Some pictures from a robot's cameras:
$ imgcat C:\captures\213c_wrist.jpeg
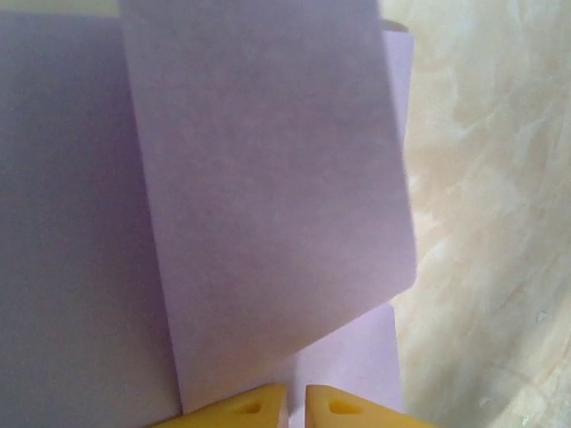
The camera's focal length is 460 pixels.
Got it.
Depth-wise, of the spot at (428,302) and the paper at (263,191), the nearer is the paper at (263,191).
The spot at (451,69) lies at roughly 0.106 m from the camera.
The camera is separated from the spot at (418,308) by 0.123 m.
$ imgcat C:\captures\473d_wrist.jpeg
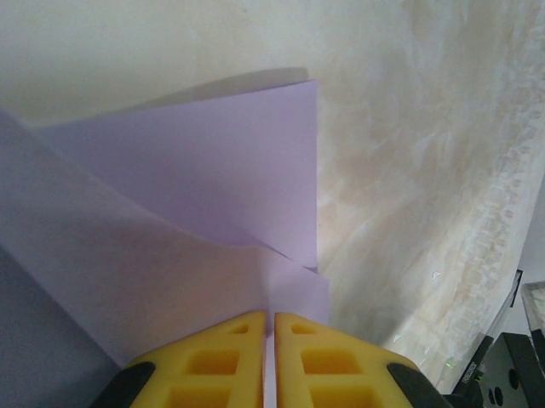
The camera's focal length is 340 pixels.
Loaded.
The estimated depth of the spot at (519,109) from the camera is 0.272 m.
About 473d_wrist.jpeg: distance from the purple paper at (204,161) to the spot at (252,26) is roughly 0.030 m
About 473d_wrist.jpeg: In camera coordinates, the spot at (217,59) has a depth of 0.066 m.
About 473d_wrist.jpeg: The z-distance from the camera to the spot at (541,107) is 0.340 m.
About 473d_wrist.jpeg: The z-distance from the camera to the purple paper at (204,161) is 0.070 m.
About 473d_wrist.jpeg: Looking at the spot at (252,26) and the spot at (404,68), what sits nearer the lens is the spot at (252,26).
